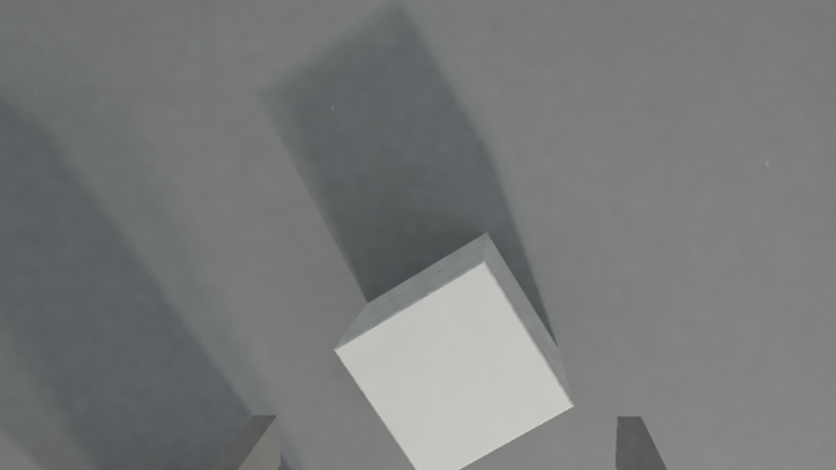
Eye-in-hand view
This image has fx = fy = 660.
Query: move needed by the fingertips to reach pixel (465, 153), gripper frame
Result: Pixel (465, 153) is 0.001 m to the right, 0.058 m up and 0.102 m forward.
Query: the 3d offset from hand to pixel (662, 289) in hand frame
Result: 0.073 m to the right, 0.008 m up and 0.100 m forward to get there.
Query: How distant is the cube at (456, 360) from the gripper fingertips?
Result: I'd put it at 0.048 m.
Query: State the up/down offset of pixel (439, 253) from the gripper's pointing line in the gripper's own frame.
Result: Estimate: 0.022 m up.
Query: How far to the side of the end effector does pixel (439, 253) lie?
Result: Best guess: 0.009 m to the left.
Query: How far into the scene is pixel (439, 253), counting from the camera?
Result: It's about 0.243 m away.
